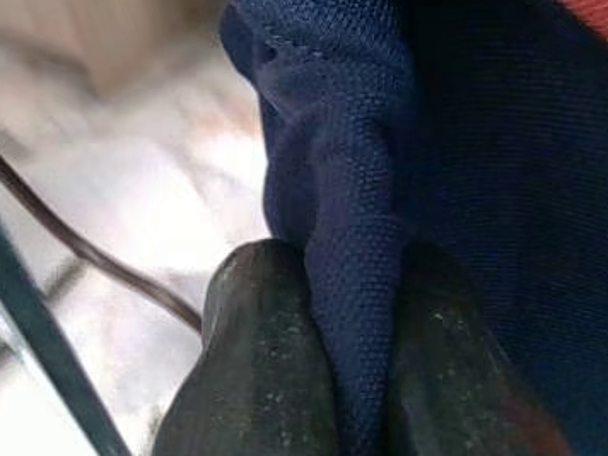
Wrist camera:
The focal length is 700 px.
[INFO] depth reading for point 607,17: 0.070 metres
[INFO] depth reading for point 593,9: 0.069 metres
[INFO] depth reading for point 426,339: 0.063 metres
